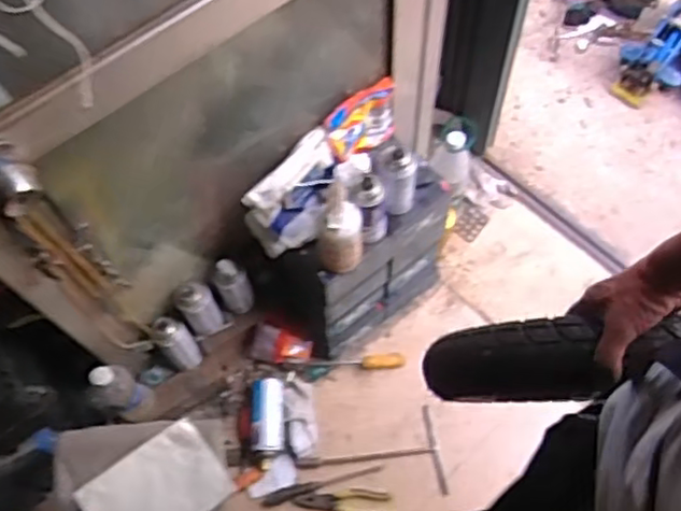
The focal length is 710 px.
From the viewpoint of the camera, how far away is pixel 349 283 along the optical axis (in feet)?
4.261

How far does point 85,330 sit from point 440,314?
0.800m

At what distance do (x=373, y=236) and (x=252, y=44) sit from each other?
0.401 meters

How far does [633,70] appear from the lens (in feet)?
6.647

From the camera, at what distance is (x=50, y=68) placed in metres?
0.749

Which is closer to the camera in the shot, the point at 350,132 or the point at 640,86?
the point at 350,132

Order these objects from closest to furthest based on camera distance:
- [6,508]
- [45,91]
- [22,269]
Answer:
[45,91] → [22,269] → [6,508]

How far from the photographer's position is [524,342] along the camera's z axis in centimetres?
74.1

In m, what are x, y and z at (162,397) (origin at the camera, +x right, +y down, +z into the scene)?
(-0.349, 0.279, 1.403)

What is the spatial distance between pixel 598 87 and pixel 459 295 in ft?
2.896

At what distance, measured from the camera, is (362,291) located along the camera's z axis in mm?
1390

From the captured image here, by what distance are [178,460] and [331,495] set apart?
1.327 ft

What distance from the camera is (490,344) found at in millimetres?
756

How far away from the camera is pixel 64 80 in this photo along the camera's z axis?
2.548 feet

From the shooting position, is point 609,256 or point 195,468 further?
point 609,256

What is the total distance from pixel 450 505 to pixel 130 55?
1.066 m

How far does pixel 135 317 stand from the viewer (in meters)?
1.281

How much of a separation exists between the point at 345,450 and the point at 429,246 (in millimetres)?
463

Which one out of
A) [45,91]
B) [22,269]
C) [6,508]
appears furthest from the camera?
[6,508]

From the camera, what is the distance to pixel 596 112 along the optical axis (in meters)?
2.024

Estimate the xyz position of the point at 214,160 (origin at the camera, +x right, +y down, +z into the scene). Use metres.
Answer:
(-0.209, -0.158, 1.178)

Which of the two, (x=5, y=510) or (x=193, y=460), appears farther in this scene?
(x=5, y=510)

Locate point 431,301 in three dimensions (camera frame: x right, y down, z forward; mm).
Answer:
(213, 108, 1645)
